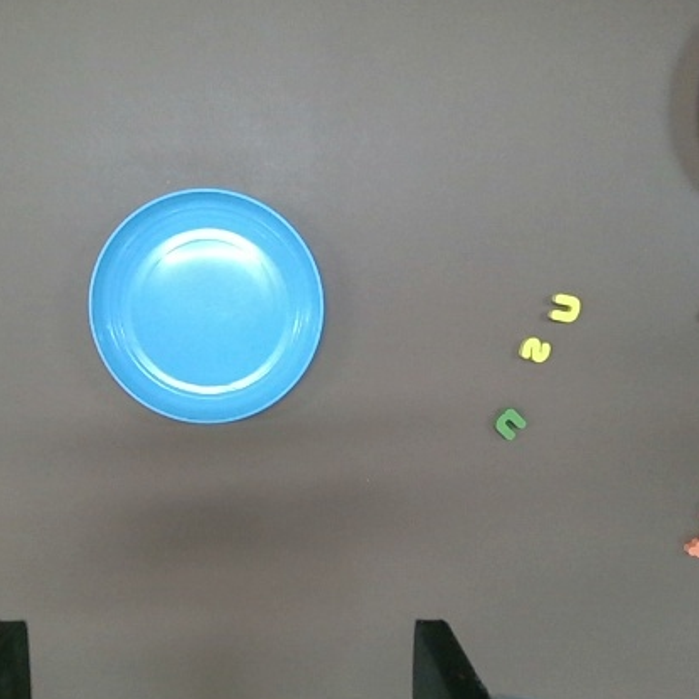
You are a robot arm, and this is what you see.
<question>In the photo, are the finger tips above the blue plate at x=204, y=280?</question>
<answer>no</answer>
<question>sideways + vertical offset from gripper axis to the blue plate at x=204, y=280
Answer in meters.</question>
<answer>left: 0.042, then up: 0.119</answer>
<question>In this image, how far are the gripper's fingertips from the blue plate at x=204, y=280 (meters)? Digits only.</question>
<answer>0.430</answer>
